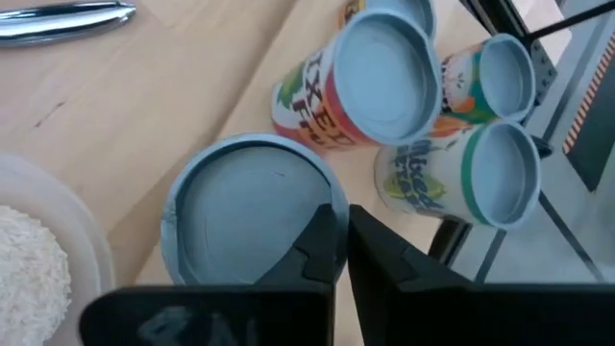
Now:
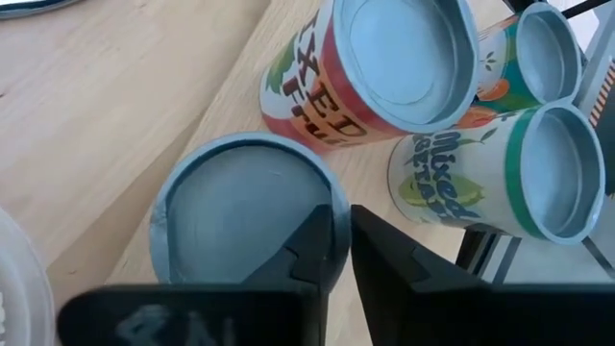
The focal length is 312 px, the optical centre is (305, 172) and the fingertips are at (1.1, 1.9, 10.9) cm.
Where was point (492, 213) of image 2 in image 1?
[452, 205]
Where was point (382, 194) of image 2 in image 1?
[370, 187]
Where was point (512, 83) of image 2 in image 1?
[476, 99]
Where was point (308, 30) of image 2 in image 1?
[314, 66]
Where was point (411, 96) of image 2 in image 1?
[391, 115]
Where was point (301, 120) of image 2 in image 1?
[306, 130]
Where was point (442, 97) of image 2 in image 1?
[414, 117]
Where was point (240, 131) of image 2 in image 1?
[249, 131]
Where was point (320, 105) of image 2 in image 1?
[322, 122]
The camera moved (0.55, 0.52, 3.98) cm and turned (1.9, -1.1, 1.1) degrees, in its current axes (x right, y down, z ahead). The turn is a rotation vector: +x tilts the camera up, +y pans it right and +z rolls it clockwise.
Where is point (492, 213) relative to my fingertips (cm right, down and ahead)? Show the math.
Match in image 1: (452, 205)
Lens distortion: small
Corrected for the turn = (452, 205) rotated by (-1.9, 1.1, -1.1) degrees = (461, 213)
Disparity in x = 461 - 492 = -31 px
Pixels from centre = 461 - 305 = 156 px
Depth = (focal length * move right - pixels from centre * move ahead) / disparity = (312 * 0.55 - 156 * 3.98) / (-31) = (171.6 - 620.88) / (-31) = -449.28 / (-31) = 14.5 cm
Right of the camera = (x - centre x) * depth / focal length = (492 - 305) * 14.5 / 312 = 8.7 cm
Down from the camera = (y - centre y) * depth / focal length = (213 - 172) * 14.5 / 312 = 1.9 cm
Offset = (right, down, depth) - fingertips = (8.7, 1.9, 14.5) - (1.1, 1.9, 10.9) = (7.6, 0.0, 3.6) cm
Would closing now pinch that exact spot? no
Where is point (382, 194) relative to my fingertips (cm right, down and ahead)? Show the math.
Match in image 1: (370, 187)
Lens distortion: small
Corrected for the turn = (370, 187) rotated by (-1.9, 1.1, -1.1) degrees = (377, 196)
Disparity in x = 377 - 382 = -5 px, too small to triangulate
Depth ~ 19.9 cm
Right of the camera = (x - centre x) * depth / focal length = (382 - 305) * 19.9 / 312 = 4.9 cm
Down from the camera = (y - centre y) * depth / focal length = (194 - 172) * 19.9 / 312 = 1.4 cm
Offset = (right, down, depth) - fingertips = (4.9, 1.4, 19.9) - (1.1, 1.9, 10.9) = (3.8, -0.5, 9.0) cm
Would closing now pinch that exact spot? no
